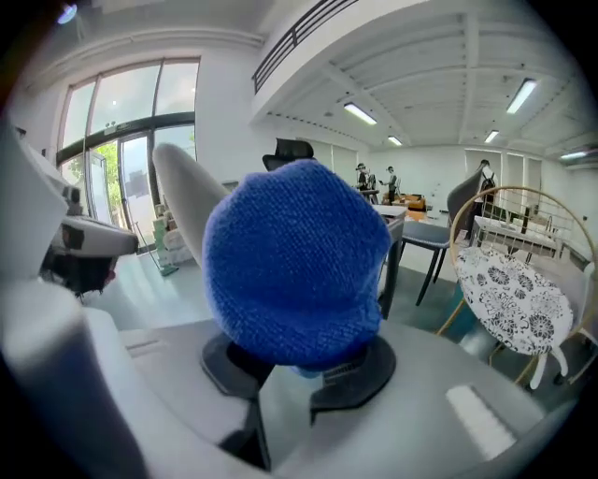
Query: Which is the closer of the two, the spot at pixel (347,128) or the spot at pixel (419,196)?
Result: The spot at pixel (347,128)
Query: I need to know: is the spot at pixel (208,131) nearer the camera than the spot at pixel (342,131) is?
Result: Yes
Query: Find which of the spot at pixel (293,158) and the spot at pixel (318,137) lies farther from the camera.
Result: The spot at pixel (318,137)
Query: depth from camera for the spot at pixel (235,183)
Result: 2.06 metres
